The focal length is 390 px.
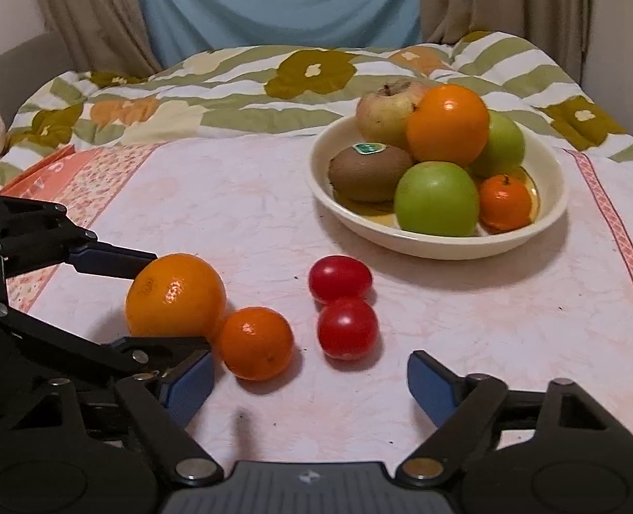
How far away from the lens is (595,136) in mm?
621

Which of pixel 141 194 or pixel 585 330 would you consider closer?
pixel 585 330

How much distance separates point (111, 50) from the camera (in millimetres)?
1320

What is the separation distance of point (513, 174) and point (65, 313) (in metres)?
0.362

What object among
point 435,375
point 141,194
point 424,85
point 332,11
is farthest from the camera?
point 332,11

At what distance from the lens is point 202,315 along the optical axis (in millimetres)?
183

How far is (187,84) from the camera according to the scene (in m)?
1.120

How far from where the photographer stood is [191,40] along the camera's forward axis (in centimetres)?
142.3

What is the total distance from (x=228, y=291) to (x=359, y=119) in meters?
0.167

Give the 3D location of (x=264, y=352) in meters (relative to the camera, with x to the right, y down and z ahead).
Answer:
(-0.024, 0.044, 0.175)

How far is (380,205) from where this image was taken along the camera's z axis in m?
0.270

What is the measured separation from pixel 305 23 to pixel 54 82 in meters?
0.989

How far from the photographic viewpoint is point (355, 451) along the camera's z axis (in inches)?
6.22

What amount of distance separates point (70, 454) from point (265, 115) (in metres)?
0.859

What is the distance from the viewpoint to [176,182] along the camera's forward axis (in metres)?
0.346

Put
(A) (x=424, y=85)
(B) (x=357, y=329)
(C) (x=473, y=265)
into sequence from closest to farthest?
(B) (x=357, y=329) < (C) (x=473, y=265) < (A) (x=424, y=85)

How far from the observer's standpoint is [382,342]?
198 millimetres

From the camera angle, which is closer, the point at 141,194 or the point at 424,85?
the point at 424,85

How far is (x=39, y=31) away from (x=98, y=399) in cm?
190.8

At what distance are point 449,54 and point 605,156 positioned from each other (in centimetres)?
70.0

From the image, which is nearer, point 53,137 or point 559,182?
point 559,182

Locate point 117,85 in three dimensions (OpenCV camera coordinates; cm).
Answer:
(-76.7, -67.0, 124.8)

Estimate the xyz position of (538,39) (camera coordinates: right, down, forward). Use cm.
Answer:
(79.8, -78.5, 105.2)
